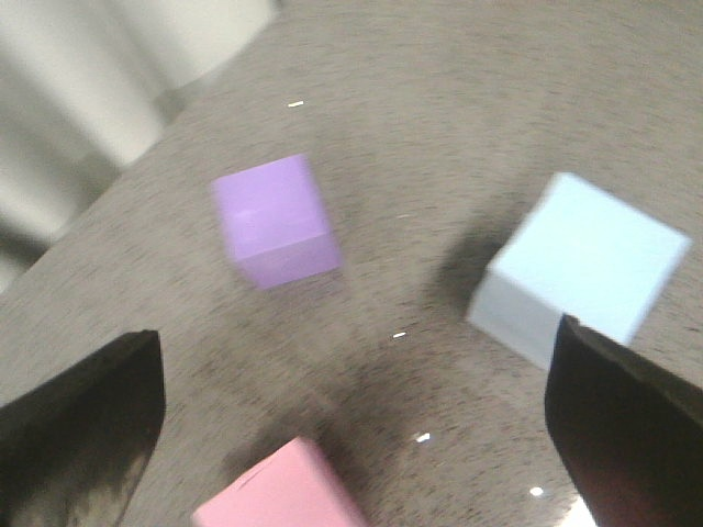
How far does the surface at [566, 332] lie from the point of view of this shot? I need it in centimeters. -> 9.4
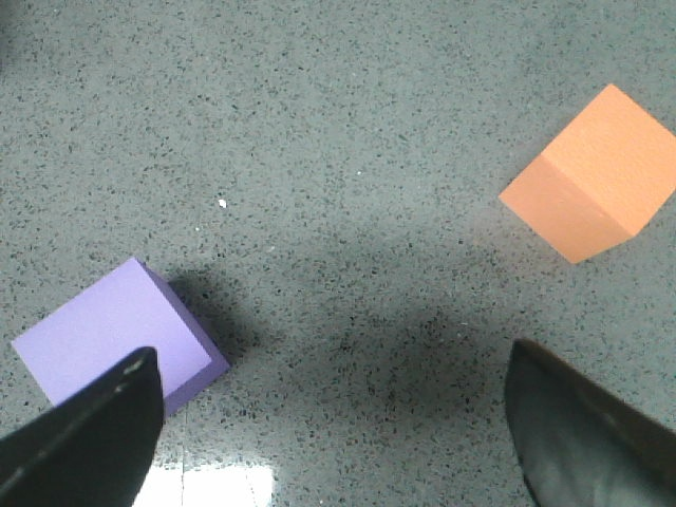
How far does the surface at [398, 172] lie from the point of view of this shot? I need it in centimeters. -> 32.0
